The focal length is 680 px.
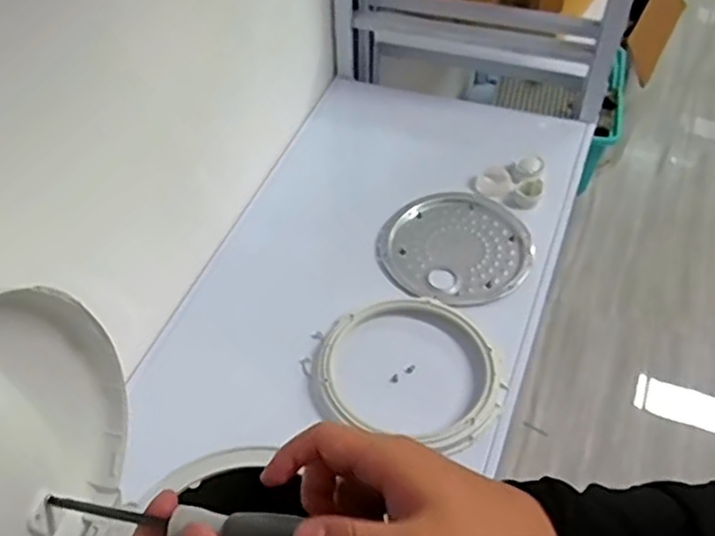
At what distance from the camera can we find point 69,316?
409mm

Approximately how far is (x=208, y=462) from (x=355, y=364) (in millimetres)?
276

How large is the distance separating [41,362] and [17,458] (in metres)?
0.060

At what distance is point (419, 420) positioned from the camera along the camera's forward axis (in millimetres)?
735

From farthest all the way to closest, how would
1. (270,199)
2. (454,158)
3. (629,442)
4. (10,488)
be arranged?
(629,442) → (454,158) → (270,199) → (10,488)

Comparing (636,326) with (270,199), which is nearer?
(270,199)

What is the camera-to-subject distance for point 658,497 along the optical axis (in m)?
0.394

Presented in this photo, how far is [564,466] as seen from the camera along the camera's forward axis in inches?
70.44

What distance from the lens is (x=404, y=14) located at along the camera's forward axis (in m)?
1.129

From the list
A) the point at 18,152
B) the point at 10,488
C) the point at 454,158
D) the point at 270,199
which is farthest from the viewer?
the point at 454,158

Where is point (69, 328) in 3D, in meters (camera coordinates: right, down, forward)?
(-0.187, 0.039, 0.427)

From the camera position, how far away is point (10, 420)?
400 mm

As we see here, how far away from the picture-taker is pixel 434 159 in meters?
1.128

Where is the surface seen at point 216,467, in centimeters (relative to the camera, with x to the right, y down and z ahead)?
(-10.5, 14.8, 49.6)

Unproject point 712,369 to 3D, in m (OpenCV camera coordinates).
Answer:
(1.040, 0.302, 2.084)

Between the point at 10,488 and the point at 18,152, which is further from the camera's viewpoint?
the point at 18,152

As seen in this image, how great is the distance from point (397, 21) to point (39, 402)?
903 mm

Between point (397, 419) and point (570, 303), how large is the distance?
4.551ft

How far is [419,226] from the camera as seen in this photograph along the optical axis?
0.906 meters

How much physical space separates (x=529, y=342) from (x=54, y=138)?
0.550 m

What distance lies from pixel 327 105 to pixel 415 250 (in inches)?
14.03

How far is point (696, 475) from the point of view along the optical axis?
6.693 feet

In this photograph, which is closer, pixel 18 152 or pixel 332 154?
pixel 18 152
